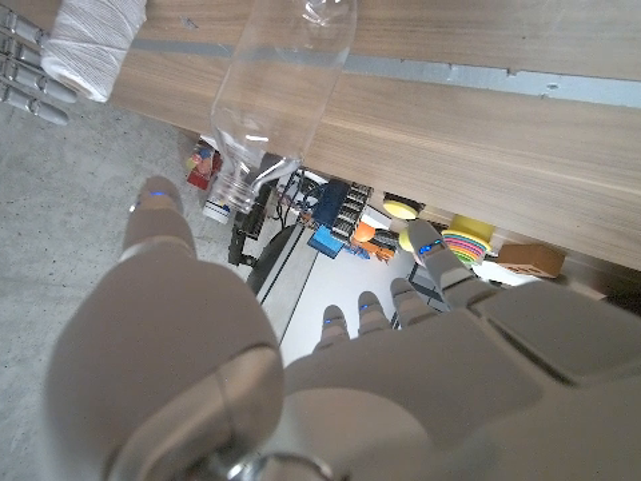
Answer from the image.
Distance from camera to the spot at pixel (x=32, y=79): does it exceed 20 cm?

Yes

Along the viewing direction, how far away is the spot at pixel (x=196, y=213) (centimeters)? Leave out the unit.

117.7

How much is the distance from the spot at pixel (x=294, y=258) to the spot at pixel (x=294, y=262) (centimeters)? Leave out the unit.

3.4

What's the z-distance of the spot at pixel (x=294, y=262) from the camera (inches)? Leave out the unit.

84.1

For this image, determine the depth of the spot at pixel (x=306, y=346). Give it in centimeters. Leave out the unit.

224.5

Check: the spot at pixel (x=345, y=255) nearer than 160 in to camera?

Yes

